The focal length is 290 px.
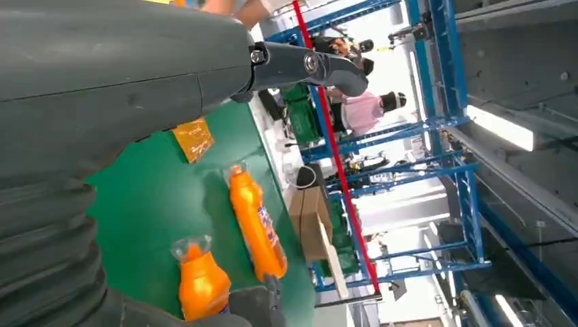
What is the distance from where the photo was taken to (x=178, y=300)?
0.426 meters

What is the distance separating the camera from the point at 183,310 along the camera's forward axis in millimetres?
411
